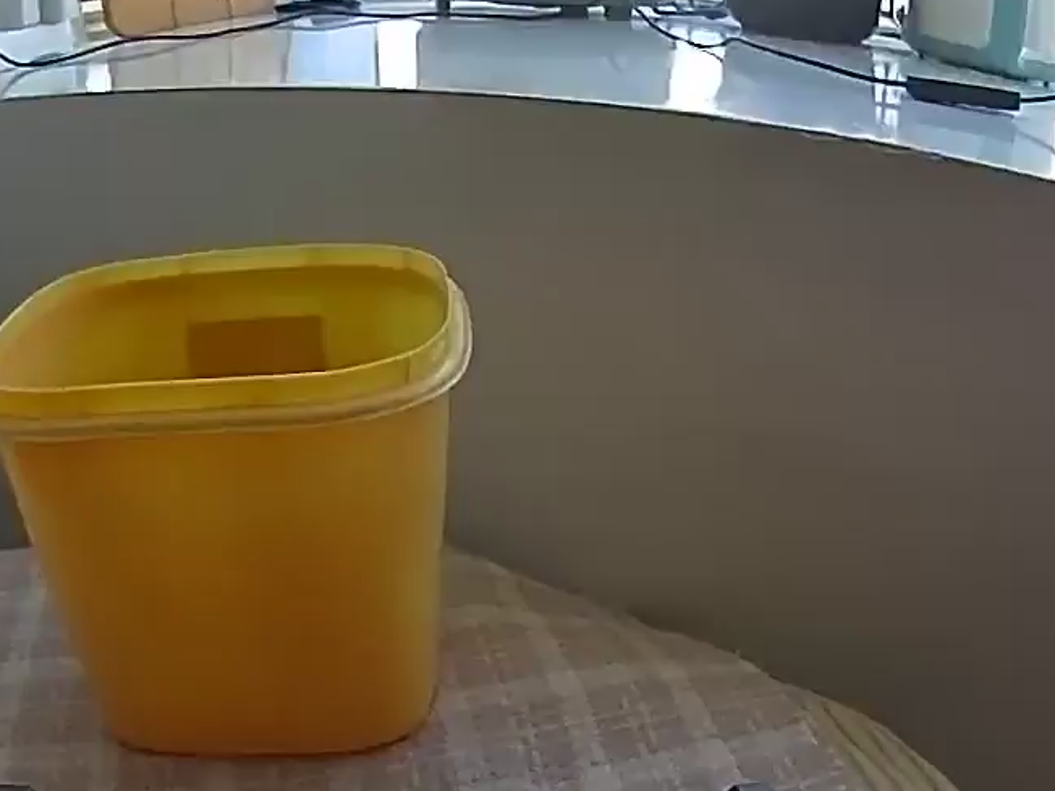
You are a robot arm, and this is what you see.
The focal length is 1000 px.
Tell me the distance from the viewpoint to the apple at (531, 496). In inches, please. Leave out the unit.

not in this picture

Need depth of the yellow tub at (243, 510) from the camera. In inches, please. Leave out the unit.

10.2

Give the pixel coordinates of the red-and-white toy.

no red-and-white toy visible

